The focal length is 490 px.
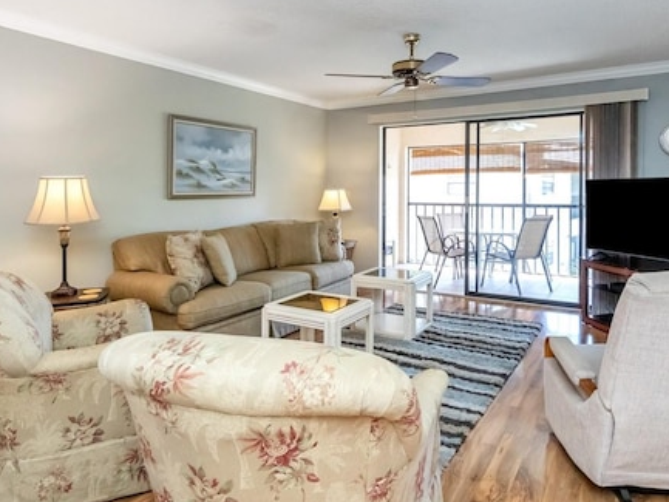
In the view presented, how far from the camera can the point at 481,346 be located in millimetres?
3655

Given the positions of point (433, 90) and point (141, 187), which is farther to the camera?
point (433, 90)

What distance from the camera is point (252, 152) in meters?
5.02

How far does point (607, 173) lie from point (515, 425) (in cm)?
283

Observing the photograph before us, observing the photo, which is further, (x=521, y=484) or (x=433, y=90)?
(x=433, y=90)

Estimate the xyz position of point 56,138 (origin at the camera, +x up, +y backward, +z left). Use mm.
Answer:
(781, -3504, 1889)

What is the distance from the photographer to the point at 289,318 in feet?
10.1

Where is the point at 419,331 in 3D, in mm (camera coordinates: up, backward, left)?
(-658, -3990, -711)

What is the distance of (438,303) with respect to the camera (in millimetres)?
5156

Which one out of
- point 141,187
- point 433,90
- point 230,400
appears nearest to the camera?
point 230,400

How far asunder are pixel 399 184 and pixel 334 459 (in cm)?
648

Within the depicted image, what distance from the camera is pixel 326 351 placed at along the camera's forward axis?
1020 mm

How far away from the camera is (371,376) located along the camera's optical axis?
960 millimetres

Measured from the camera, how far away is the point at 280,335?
3953 mm

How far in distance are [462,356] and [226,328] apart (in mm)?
1716

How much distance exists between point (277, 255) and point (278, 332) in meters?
1.10

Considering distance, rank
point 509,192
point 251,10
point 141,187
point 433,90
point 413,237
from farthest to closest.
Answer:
point 413,237 → point 509,192 → point 433,90 → point 141,187 → point 251,10

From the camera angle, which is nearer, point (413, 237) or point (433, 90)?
point (433, 90)

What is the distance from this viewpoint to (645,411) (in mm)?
1655

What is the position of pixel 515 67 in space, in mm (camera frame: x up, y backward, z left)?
(1648, -4154, -1623)

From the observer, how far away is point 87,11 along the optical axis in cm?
311

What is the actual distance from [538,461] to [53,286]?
10.7 feet

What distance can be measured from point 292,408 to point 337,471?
0.22 m
